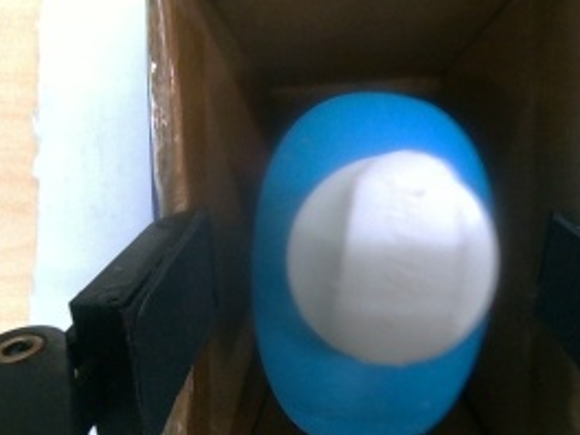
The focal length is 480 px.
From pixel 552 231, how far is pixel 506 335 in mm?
73

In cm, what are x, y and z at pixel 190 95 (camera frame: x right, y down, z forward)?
(-2.4, -3.0, 11.8)

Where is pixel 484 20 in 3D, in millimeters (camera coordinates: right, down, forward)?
(67, -68, 157)

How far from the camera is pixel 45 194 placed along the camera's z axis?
29.0 centimetres

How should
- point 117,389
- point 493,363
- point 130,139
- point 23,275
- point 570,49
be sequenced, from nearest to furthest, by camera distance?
point 117,389 < point 570,49 < point 493,363 < point 130,139 < point 23,275

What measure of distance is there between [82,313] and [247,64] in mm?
142

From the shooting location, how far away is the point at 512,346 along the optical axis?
0.142 meters

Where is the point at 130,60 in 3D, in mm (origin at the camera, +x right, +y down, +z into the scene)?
(-91, -90, 280)

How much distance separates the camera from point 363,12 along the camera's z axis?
0.486 feet

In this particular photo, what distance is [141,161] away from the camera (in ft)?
0.922

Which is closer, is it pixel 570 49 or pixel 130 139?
pixel 570 49

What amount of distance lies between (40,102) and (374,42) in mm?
207

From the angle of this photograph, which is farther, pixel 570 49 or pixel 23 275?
pixel 23 275

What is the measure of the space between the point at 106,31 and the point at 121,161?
75 mm

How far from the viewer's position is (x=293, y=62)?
0.667ft

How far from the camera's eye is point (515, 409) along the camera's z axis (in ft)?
0.462

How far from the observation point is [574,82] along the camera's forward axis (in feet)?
0.342

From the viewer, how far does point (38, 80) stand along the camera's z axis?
28.9 centimetres

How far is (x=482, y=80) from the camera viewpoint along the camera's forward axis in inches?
6.60

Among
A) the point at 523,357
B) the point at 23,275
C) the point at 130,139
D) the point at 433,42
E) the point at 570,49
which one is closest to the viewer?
the point at 570,49

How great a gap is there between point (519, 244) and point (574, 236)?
0.195 ft

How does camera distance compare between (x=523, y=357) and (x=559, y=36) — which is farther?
(x=523, y=357)

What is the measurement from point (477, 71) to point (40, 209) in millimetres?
251
